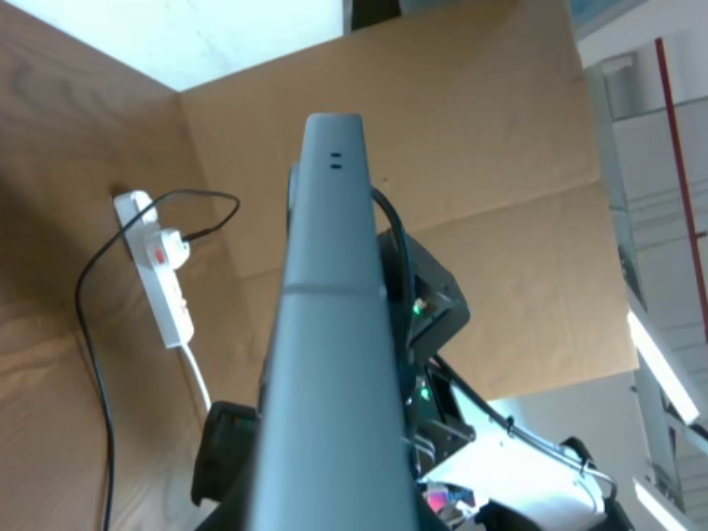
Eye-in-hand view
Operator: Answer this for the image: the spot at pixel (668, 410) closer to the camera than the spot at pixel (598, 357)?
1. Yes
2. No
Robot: 2.
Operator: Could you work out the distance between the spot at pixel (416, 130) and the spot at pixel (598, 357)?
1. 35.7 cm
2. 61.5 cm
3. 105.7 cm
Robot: 2.
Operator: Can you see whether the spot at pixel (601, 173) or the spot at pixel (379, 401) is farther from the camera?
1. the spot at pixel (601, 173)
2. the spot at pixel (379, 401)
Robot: 1.
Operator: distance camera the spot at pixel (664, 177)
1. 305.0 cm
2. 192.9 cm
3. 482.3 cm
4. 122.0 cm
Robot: 1.
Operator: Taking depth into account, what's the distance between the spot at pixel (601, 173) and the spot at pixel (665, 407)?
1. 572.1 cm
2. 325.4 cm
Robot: 2.
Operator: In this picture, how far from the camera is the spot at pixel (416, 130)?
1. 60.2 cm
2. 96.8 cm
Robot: 2.
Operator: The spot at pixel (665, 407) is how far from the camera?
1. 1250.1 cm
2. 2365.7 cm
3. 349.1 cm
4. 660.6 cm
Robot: 3.
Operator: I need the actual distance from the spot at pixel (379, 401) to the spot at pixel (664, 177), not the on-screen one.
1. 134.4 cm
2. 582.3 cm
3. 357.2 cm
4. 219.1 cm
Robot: 3.
